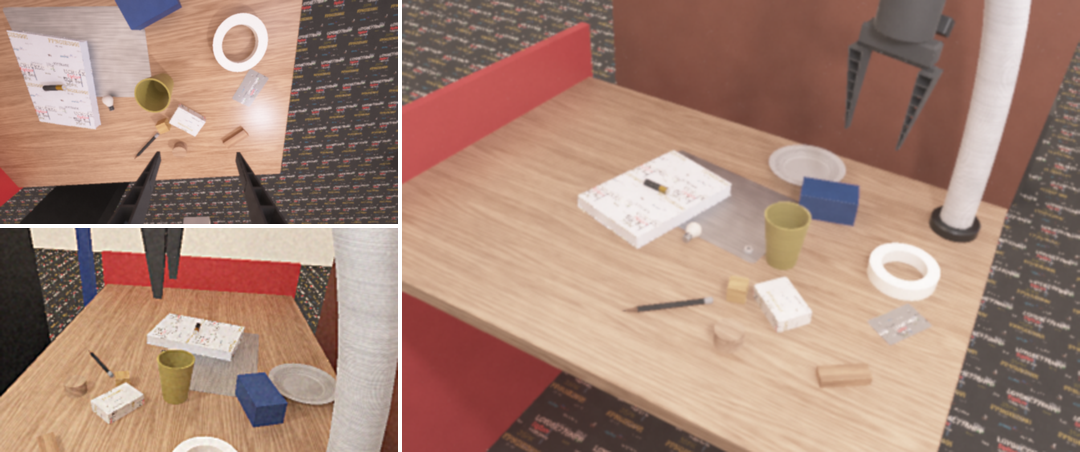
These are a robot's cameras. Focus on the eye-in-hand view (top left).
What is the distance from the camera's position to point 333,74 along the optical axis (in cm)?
119.0

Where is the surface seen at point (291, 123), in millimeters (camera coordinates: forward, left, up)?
(1395, -819, -107)

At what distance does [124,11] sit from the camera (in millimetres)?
293

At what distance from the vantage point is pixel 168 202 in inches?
77.43

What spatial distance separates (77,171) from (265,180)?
1.709 meters

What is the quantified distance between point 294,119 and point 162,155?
1.284 m

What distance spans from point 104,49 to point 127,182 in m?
1.724

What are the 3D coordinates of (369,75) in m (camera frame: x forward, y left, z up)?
(1.182, -1.274, 0.272)

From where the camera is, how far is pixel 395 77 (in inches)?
46.40

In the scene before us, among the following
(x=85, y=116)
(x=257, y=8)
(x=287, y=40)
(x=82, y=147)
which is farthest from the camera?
(x=82, y=147)

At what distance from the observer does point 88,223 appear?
4.179 ft

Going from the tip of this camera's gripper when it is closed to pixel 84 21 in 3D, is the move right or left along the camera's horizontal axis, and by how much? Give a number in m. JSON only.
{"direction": "left", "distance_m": 0.251}

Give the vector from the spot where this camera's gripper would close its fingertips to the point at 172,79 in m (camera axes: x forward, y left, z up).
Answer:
(0.240, 0.065, 0.122)

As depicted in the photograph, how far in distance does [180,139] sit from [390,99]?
176.4 centimetres

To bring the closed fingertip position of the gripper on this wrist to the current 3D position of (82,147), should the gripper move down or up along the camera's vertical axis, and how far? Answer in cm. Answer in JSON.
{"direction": "down", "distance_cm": 7.3}

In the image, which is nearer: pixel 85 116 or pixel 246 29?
pixel 246 29

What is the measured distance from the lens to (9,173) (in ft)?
1.916

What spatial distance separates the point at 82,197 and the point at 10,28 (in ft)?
5.477

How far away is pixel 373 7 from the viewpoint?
99.9 cm

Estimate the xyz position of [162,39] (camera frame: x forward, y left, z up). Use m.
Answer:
(0.357, 0.082, 0.163)

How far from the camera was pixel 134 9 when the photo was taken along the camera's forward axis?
0.291m

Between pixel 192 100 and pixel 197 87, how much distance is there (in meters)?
0.037

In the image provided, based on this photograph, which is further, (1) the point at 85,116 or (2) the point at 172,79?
(1) the point at 85,116

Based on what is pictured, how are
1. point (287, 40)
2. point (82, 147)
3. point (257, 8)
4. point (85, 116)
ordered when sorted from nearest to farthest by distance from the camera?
point (257, 8) < point (287, 40) < point (85, 116) < point (82, 147)

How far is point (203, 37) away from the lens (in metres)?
0.351

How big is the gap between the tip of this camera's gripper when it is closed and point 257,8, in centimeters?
32.7

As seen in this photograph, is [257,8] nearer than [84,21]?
Yes
